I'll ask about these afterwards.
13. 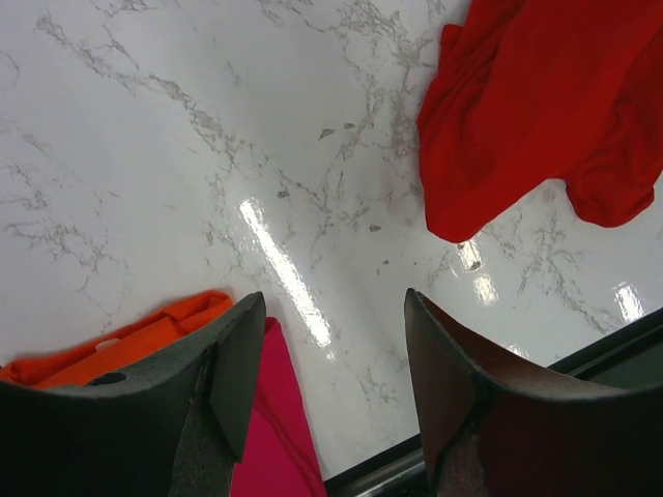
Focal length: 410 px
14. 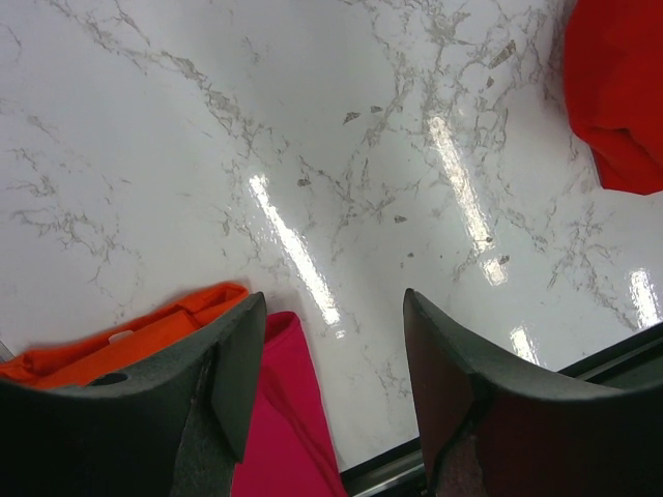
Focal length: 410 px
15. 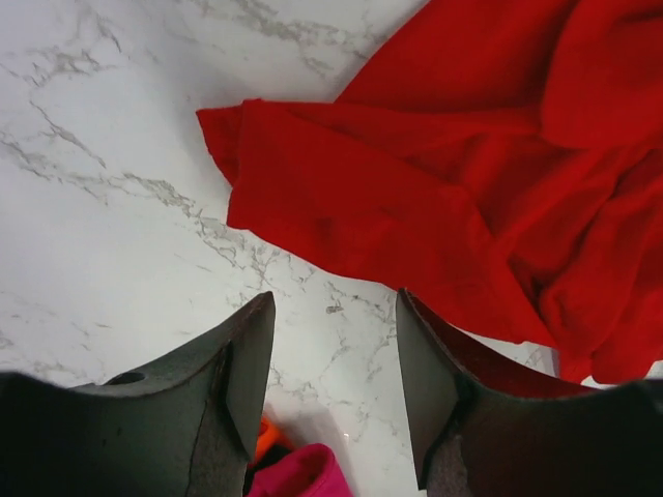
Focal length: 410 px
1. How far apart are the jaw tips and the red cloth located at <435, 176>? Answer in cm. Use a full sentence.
Distance from the claw tips to the red cloth located at <435, 176> is estimated at 9 cm.
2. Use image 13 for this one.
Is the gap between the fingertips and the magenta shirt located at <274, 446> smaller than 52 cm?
Yes.
